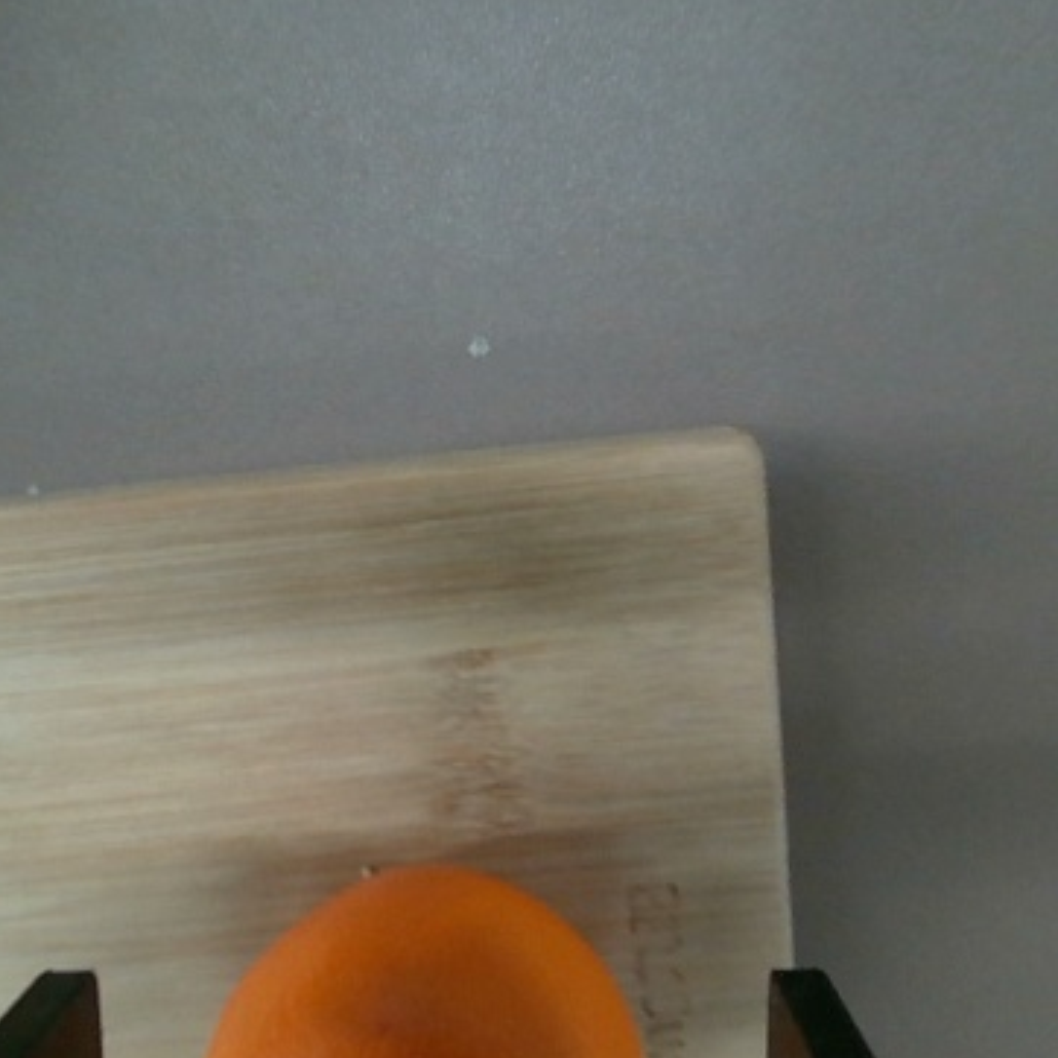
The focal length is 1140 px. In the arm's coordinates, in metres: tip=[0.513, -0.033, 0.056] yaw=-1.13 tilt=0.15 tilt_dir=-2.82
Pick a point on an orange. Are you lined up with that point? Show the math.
Orange: pixel (419, 1053)
Spot straight below the gripper: (438, 993)
Gap right in the picture ≈ -0.002 m
Gap up in the picture ≈ -0.005 m
Picture right, in the arm's axes = (cos(yaw), sin(yaw)) = (cos(-1.13), sin(-1.13)) = (0.427, -0.904)
Picture up, in the arm's axes = (-sin(yaw), cos(yaw)) = (0.904, 0.427)
Move = gap right × picture right + gap up × picture up = -0.002 × (0.427, -0.904) + (-0.005) × (0.904, 0.427) = (-0.005, 0.000) m
Goal = tip + move = (0.513, -0.033) + (-0.005, 0.000) = (0.508, -0.033) m
Length of the move = √((-0.005)² + 0.000²) = 0.005 m
Lined up (within 0.02 m)? 0.005 < 0.02, so yes
